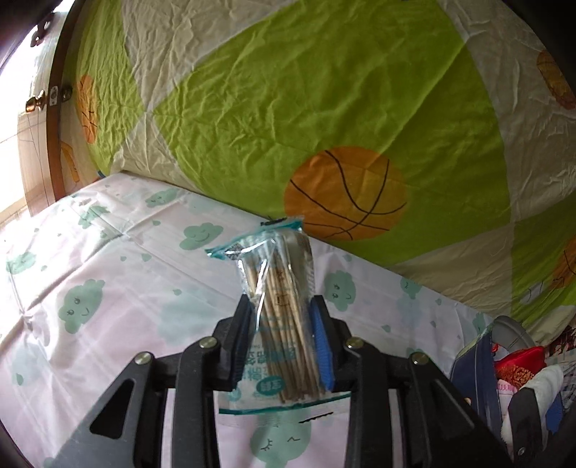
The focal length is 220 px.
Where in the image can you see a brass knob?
(36, 104)

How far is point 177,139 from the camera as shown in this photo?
0.265 m

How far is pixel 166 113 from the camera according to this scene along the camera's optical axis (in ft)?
0.798

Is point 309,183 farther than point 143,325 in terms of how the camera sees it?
Yes

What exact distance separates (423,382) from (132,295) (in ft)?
0.744

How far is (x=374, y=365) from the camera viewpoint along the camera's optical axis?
0.212 feet

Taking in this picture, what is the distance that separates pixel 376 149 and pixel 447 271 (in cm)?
23.0

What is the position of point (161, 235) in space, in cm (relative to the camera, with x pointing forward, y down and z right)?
(25.1, -1.4, -15.2)

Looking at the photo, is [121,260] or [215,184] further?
[215,184]

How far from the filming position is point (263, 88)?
0.647ft

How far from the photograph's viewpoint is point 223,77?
19.9cm

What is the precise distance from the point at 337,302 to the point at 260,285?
0.153m

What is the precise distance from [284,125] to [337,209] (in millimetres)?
119

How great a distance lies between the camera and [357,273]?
0.286m

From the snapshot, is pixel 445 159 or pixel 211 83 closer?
pixel 445 159

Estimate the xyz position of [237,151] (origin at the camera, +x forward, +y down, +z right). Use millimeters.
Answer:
(253, -118, -55)

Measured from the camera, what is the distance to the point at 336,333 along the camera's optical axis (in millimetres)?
87

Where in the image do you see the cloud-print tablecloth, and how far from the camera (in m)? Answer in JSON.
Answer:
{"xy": [108, 288], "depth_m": 0.168}

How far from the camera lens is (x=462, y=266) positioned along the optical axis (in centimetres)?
26.2
